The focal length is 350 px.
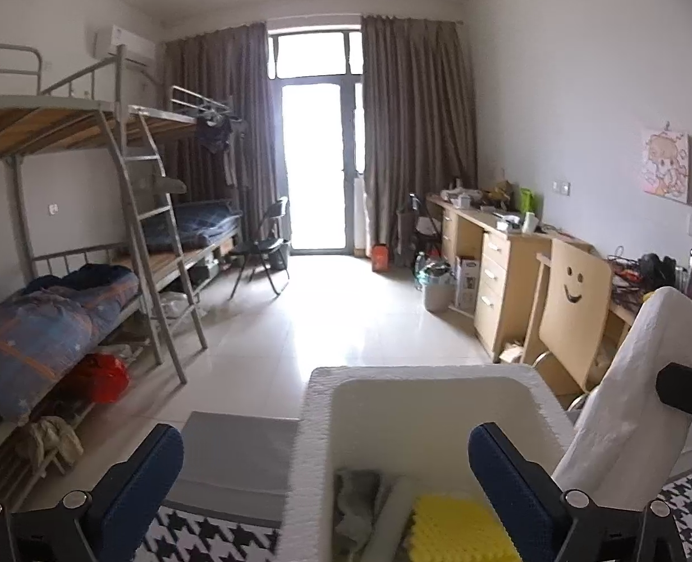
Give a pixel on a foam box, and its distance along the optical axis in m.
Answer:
(316, 473), 0.152 m

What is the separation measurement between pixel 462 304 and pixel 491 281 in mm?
614

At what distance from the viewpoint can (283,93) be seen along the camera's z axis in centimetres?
330.5

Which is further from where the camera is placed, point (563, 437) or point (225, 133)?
point (225, 133)

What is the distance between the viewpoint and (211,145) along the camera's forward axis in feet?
8.14

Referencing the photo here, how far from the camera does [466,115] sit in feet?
10.54

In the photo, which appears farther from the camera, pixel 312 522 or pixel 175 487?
pixel 175 487

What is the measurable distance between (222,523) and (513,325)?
182.0 cm

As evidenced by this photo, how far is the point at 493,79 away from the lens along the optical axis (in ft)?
8.64

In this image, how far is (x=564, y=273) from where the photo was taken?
3.469 feet

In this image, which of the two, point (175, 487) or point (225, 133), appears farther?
point (225, 133)

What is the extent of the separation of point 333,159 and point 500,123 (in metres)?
1.76

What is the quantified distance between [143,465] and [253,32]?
4.06 m

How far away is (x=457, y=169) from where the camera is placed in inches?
134.06

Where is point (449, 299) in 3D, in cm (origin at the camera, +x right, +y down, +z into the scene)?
(76.9, 12.8, 249.7)

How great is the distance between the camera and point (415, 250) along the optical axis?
3.16 meters

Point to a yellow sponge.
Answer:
(456, 537)

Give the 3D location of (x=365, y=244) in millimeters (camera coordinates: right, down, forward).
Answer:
(215, -402, 3767)

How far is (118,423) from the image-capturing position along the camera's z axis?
1.27 metres
